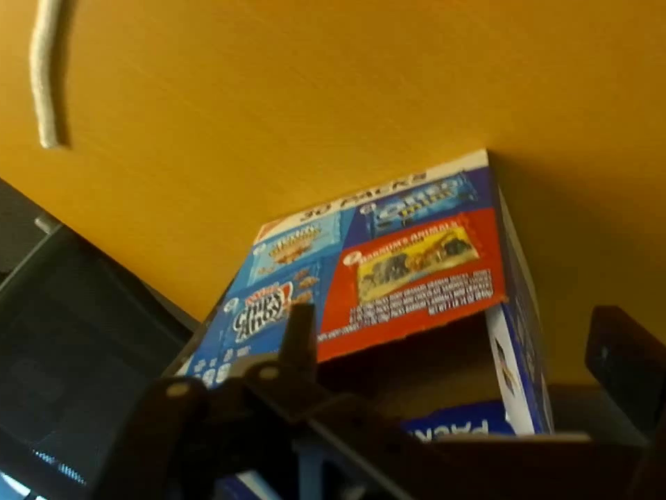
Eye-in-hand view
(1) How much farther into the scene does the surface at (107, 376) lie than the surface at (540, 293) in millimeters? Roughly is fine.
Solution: 126 millimeters
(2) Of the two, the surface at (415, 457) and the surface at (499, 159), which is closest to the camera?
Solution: the surface at (415, 457)
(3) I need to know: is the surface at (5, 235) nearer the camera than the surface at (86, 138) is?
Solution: no
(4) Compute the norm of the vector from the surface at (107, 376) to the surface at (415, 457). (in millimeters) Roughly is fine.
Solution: 642 millimeters
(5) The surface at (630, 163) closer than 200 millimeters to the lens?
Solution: no
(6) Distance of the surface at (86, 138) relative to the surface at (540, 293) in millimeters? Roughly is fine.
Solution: 492 millimeters
